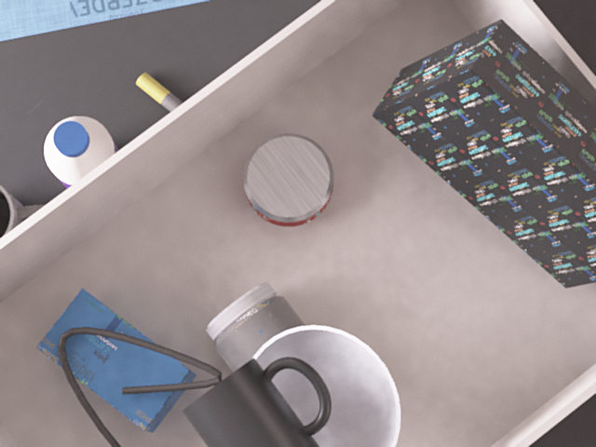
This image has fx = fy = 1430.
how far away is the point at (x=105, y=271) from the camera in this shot 4.4 ft
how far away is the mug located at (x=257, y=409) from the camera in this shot 3.8 ft
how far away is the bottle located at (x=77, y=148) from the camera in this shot 4.0 ft
